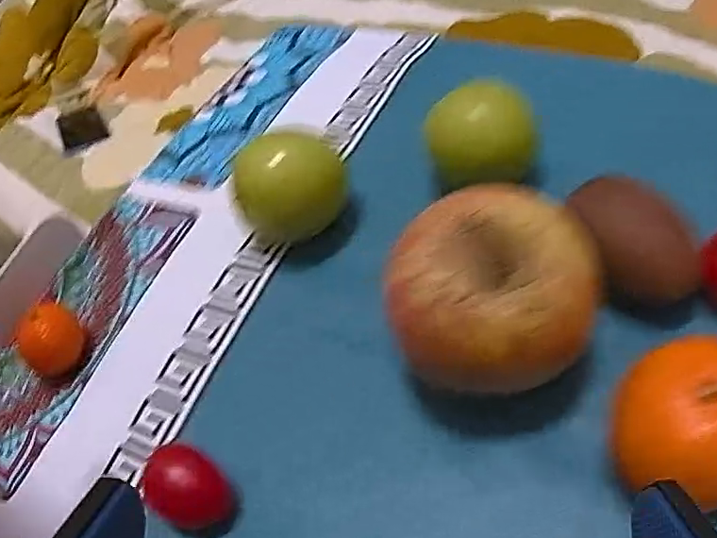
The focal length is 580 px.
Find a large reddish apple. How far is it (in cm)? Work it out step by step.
Position in the image: (491, 279)
Edge pixels: (384, 288), (601, 288)
Size in the image = 601 - 384 = 217 px
Actual size: about 6.9 cm
Distance from the camera = focal length * actual size / size in the image = 580 * 6.9 / 217 = 18.4 cm
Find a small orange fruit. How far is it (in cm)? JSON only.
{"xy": [695, 408], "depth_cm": 15.0}
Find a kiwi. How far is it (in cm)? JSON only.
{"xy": [648, 250], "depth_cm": 19.7}
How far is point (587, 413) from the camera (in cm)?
19.9
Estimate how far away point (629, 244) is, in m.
0.200
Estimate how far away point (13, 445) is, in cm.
23.5
